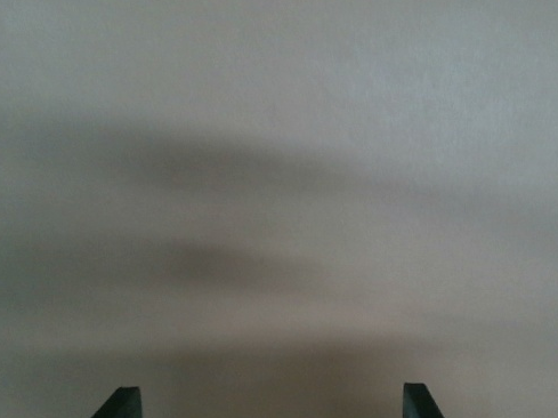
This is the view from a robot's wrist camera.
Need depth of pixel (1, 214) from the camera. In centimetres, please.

The camera is 33.6 cm from pixel (1, 214).

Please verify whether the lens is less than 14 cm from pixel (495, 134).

no

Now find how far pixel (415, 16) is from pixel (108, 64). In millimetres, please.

It's about 213 mm.

